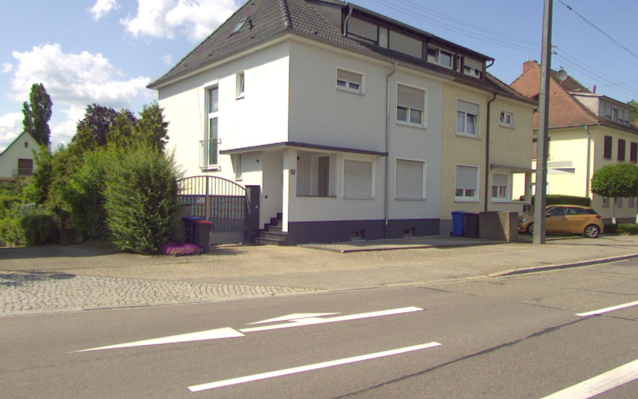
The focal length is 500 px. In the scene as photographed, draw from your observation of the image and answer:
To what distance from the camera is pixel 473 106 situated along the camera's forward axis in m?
23.8

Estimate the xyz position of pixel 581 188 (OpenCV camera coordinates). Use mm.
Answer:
(17304, -719, 34215)

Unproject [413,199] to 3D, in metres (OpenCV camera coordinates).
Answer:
(3.82, 0.02, 20.58)

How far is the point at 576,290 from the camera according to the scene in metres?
9.50

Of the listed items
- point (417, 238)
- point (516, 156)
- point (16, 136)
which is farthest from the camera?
point (16, 136)

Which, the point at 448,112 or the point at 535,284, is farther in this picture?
the point at 448,112

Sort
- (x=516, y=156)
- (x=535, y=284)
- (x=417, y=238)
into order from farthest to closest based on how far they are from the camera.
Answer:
(x=516, y=156) → (x=417, y=238) → (x=535, y=284)

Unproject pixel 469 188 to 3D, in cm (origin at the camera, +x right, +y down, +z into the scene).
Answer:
(716, -50, 2445)

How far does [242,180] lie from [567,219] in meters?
15.8

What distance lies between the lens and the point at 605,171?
29.8 meters

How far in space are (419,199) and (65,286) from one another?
15224mm

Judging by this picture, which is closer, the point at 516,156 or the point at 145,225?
the point at 145,225

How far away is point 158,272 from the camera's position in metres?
10.2

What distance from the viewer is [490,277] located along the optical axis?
1115 cm

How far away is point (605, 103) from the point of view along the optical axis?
36503 millimetres

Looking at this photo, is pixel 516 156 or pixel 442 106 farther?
pixel 516 156

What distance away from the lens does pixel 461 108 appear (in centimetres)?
2304

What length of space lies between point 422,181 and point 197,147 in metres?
9.51

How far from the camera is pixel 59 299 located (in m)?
7.48

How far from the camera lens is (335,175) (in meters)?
17.7

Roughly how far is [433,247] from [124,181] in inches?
389

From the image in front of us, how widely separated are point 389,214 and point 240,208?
19.4 feet

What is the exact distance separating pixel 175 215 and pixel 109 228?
2.09 meters
